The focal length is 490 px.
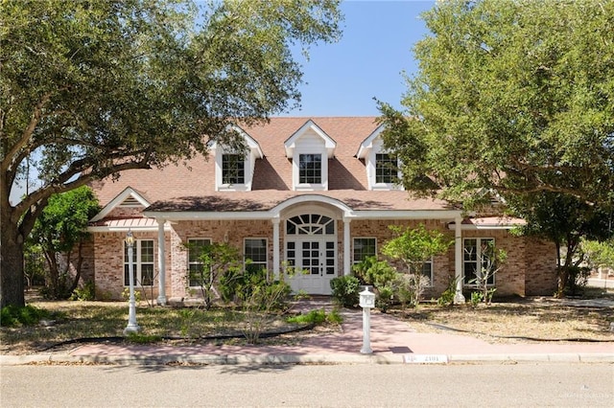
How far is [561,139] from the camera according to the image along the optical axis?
391 inches

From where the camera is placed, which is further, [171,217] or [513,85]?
[171,217]

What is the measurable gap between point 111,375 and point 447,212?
11.8m

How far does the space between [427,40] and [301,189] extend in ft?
22.8

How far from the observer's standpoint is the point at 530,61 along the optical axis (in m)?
11.1

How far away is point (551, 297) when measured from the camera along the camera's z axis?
1847 centimetres

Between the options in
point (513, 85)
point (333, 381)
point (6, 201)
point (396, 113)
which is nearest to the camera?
point (333, 381)

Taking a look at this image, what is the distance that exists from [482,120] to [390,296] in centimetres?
660

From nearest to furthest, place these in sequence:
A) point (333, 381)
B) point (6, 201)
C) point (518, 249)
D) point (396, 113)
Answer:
point (333, 381)
point (6, 201)
point (396, 113)
point (518, 249)

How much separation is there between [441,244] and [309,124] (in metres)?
6.86

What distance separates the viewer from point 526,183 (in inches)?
534

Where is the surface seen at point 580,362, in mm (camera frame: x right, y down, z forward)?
(5068, 2938, 9094)

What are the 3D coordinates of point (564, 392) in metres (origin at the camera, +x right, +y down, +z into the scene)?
(3.77, 2.76, 7.20)

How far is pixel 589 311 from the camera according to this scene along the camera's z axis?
14.8 metres

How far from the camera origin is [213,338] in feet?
35.0

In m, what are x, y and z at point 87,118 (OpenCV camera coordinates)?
(-5.11, -2.00, 11.45)

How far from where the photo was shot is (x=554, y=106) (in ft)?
34.9

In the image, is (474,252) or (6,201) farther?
(474,252)

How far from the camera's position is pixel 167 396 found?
7.10m

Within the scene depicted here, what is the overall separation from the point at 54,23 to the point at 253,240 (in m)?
10.7

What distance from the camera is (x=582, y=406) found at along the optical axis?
6.56m

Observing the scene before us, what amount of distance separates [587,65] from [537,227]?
7.98 metres
